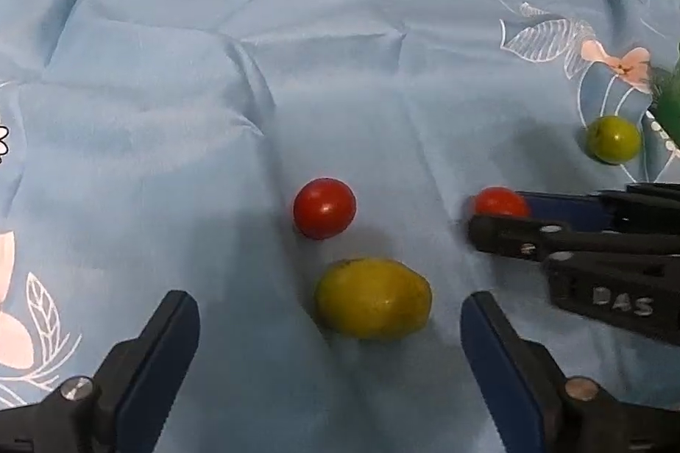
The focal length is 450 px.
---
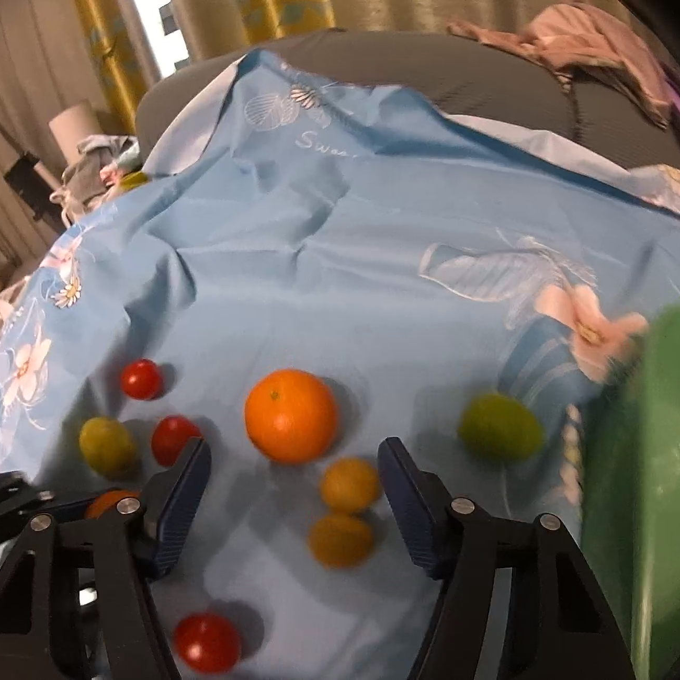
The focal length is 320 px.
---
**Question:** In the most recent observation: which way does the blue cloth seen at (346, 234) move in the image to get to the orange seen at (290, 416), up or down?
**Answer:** down

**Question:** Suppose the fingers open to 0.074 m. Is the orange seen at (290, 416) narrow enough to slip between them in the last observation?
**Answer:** yes

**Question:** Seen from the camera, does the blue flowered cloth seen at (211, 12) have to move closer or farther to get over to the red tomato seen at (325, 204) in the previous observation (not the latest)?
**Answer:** closer

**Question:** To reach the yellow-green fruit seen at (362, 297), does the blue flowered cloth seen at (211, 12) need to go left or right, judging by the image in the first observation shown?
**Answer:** right

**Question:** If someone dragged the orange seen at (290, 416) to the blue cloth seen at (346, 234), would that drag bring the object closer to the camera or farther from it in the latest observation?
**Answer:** farther

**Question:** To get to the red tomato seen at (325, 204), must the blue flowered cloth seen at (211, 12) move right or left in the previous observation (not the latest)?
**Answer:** right

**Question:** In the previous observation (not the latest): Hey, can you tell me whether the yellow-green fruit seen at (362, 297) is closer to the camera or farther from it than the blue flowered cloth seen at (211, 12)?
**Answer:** closer

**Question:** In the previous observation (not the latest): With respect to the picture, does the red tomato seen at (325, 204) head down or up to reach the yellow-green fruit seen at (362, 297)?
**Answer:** down

